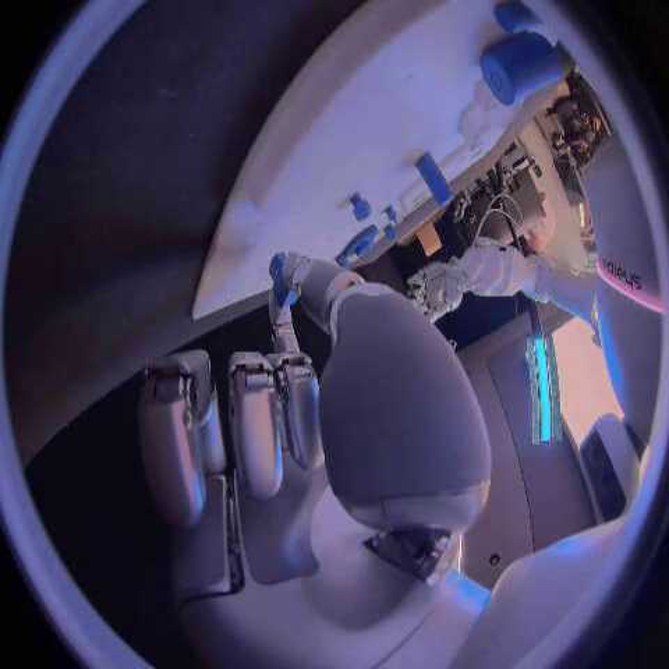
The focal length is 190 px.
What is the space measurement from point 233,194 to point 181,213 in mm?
26

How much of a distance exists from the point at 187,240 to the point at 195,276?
0.115ft

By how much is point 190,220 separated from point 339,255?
0.799ft

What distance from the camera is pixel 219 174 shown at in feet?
0.209

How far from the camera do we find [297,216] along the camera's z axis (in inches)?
4.40

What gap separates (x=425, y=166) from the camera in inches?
4.62

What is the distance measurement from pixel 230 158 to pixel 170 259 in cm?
5.7

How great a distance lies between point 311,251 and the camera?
0.202m

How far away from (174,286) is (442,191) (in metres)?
0.205

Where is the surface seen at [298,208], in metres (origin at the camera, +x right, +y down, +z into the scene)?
(-0.018, -0.059, 0.100)

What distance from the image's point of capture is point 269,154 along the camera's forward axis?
0.062 metres

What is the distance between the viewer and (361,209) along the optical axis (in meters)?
0.120

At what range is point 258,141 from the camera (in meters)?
0.061

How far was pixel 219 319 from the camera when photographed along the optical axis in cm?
21.0

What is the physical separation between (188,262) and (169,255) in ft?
0.055

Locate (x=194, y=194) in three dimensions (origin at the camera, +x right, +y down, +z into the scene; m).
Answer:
(-0.060, -0.050, 0.062)

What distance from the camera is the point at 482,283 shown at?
315mm

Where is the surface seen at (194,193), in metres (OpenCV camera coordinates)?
(-0.060, -0.050, 0.061)
